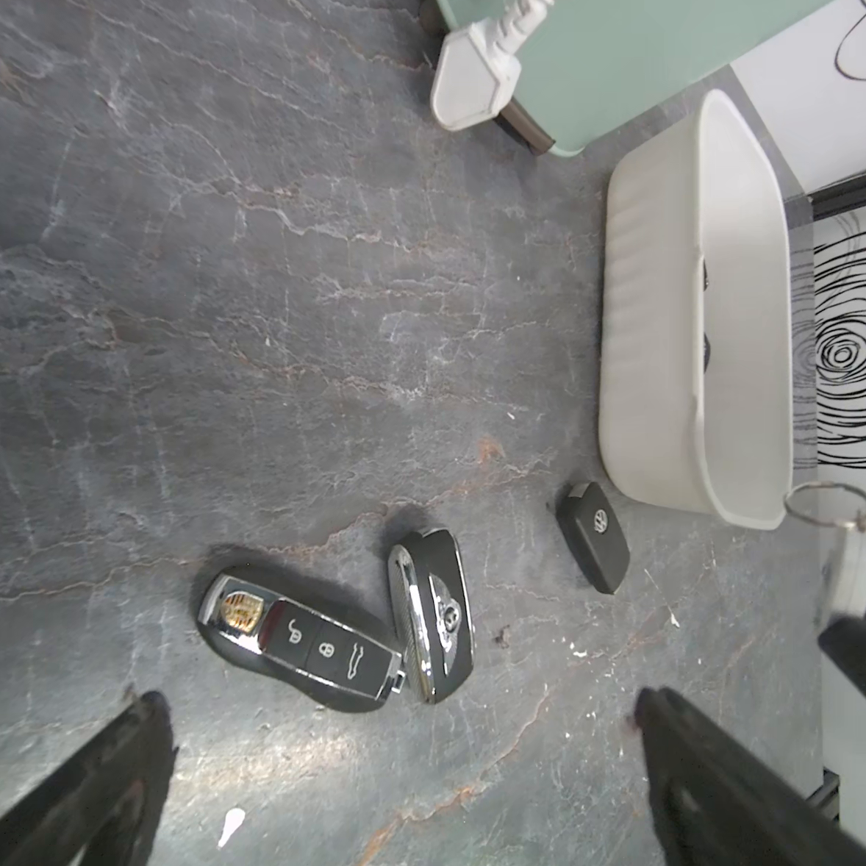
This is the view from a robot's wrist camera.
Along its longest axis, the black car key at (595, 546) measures 66 mm.
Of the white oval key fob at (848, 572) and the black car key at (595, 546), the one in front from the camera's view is the white oval key fob.
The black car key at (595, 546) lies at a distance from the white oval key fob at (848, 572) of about 116 mm.
